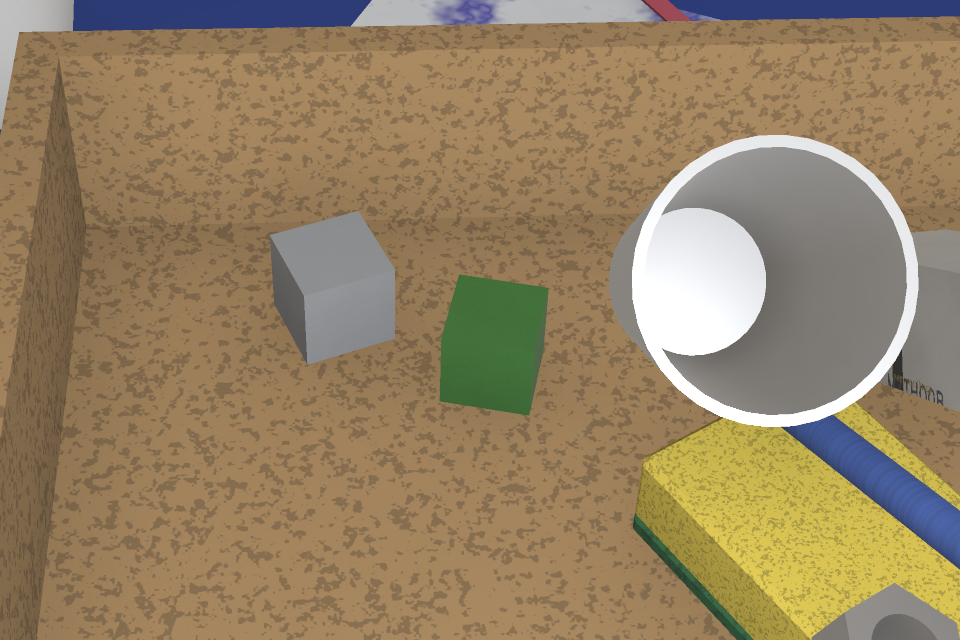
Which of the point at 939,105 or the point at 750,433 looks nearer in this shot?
the point at 750,433

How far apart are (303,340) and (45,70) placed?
0.383 feet

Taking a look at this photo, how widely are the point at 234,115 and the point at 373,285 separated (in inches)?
3.06

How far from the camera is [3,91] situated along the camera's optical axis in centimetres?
63.4

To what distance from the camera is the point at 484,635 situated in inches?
19.36

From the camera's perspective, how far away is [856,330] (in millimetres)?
462

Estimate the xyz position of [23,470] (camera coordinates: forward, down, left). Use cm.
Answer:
(47.3, 4.0, 12.3)

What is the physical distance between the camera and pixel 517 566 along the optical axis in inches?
20.05

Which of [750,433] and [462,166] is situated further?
[462,166]

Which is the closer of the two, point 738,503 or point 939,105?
point 738,503

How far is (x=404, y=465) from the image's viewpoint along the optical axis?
0.535 meters

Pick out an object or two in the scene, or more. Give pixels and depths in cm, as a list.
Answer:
- cube (333,287): 54.6 cm
- cup (769,280): 53.2 cm

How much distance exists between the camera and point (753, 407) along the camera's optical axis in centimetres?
44.6

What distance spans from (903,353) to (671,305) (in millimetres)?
70

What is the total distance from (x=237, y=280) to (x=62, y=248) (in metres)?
0.063

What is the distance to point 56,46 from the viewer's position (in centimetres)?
56.0

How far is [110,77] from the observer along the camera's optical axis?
1.850 ft

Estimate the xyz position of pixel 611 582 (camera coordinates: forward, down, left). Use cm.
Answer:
(50.6, 7.6, -3.8)
